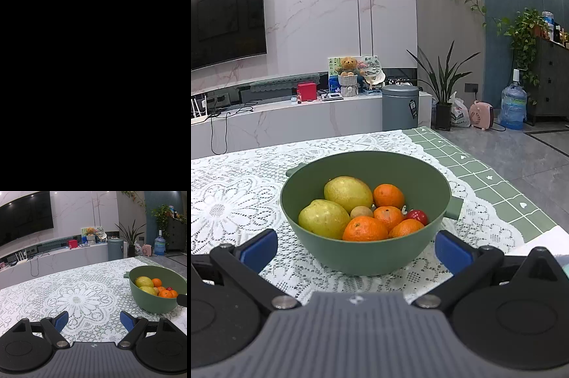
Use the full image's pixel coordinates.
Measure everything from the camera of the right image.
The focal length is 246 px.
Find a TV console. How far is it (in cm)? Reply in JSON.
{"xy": [263, 123], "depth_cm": 157.7}
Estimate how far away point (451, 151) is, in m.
0.556
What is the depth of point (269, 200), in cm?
40.8
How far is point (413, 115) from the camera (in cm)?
155.8
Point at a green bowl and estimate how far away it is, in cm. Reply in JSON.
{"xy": [365, 257], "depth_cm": 21.4}
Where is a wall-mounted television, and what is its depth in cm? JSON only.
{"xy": [198, 25], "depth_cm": 125.6}
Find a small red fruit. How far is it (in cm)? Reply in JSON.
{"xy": [417, 215], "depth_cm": 29.8}
